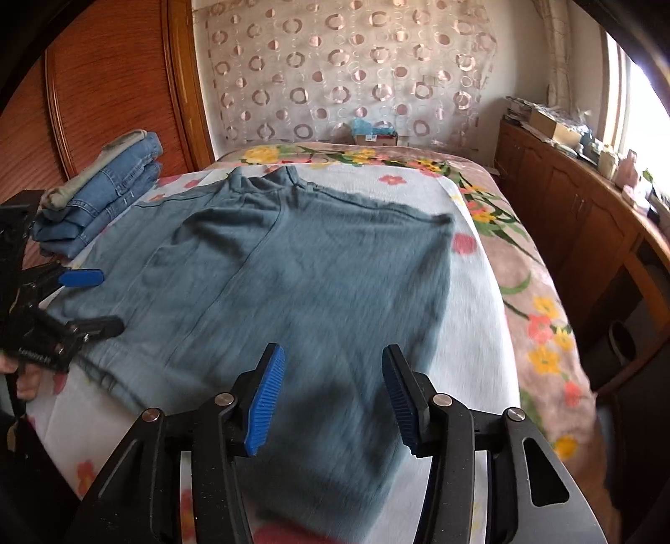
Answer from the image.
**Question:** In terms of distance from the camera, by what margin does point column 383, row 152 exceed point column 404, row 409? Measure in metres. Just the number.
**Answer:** 1.10

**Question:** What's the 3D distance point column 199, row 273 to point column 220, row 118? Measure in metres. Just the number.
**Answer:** 2.34

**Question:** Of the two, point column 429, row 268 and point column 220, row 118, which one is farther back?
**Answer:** point column 220, row 118

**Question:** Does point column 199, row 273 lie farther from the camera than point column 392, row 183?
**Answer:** no

